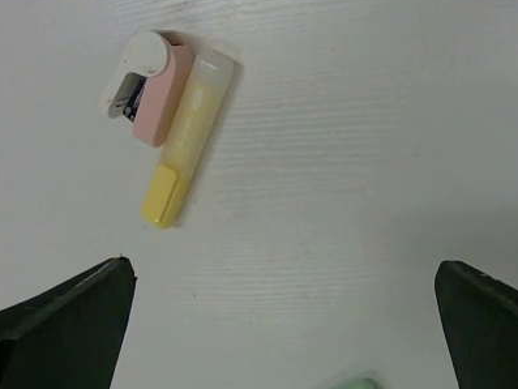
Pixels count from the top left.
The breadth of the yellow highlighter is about 0.02 meters.
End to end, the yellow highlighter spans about 0.11 meters.
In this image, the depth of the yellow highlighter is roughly 0.29 meters.
